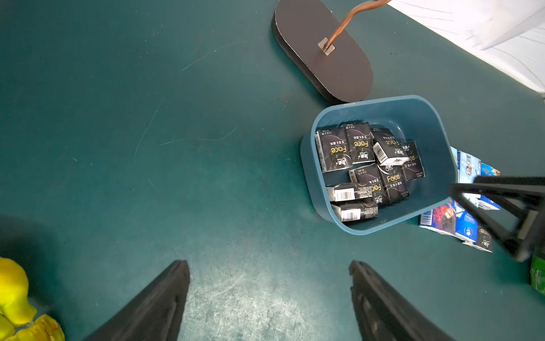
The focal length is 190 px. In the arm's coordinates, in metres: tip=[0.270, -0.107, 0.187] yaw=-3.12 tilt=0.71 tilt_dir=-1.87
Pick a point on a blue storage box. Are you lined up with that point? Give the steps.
Blue storage box: at (406, 114)
Spot straight below the gripper: (237, 232)
Error right in the image ~ 0.278 m
Error up in the image ~ 0.177 m
Image right, in the arm's axes = (cos(yaw), sin(yaw)) = (cos(-3.12), sin(-3.12)) = (-1.000, -0.022)
Image up, in the arm's axes = (-sin(yaw), cos(yaw)) = (0.022, -1.000)
Move = error right * image right + error up * image up = 0.278 * (-1.000, -0.022) + 0.177 * (0.022, -1.000) = (-0.274, -0.183) m
Target = tip + move = (0.270, -0.107) + (-0.274, -0.183) = (-0.004, -0.290) m
Length of the move = sqrt((-0.274)**2 + (-0.183)**2) = 0.329 m
Lined up (within 0.02 m)? 0.329 >= 0.02, so no
